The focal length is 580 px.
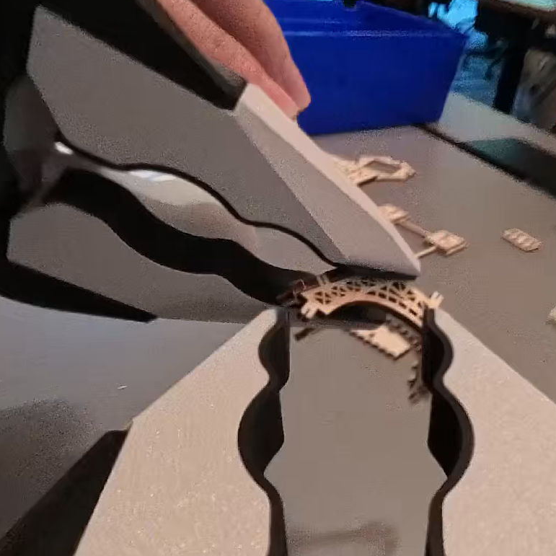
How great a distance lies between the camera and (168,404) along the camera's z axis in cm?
10.0

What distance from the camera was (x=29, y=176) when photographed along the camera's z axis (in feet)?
0.548

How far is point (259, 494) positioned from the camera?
0.257ft

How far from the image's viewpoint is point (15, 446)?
0.860ft

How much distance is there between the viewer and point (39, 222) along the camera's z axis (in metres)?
0.158

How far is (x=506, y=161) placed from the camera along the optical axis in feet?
2.114

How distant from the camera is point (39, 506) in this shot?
0.080 metres

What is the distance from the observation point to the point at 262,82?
0.160 metres

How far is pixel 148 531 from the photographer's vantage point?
0.244 feet
